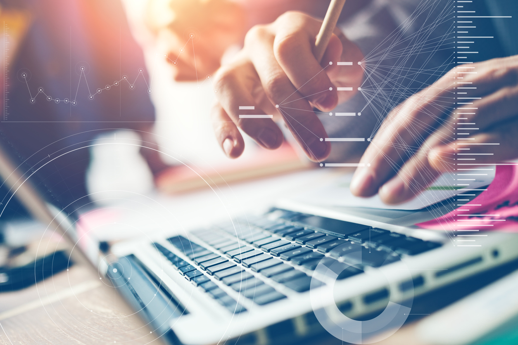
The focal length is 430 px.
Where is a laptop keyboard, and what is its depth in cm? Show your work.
Location: (283, 248)
Edges: (173, 265), (440, 244)
Span in the image = √((440 − 173)² + (265 − 244)²) = 268 px
Physical span ≈ 15.7 cm
Depth = focal length × physical span ÷ span in the image = 430 × 15.7 ÷ 268 = 25.2 cm
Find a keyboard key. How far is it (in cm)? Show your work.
Location: (332, 226)
Edges: (297, 220), (368, 228)
Span in the image = √((368 − 297)² + (228 − 220)²) = 71 px
Physical span ≈ 4.4 cm
Depth = focal length × physical span ÷ span in the image = 430 × 4.4 ÷ 71 = 26.6 cm
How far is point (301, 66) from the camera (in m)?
0.278
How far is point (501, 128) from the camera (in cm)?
27.2
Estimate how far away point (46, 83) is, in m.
0.301
